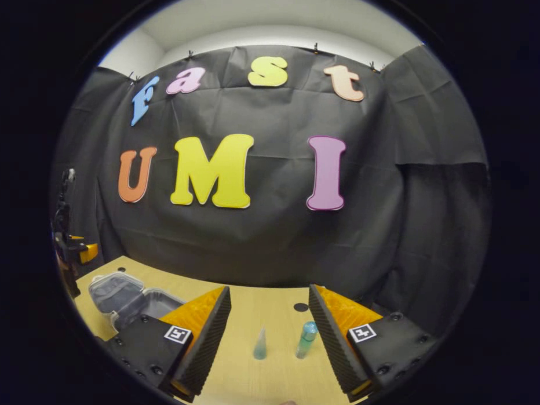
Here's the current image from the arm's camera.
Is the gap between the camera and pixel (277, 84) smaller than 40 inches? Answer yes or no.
Yes
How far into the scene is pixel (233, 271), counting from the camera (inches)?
I'd estimate 28.5 inches.
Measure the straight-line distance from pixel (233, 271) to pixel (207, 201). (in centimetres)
approx 35.5 centimetres
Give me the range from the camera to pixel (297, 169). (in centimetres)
The depth is 67.9 centimetres.
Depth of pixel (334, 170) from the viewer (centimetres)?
Around 68.0 centimetres.
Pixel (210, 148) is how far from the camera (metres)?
Looks like 0.715 metres.
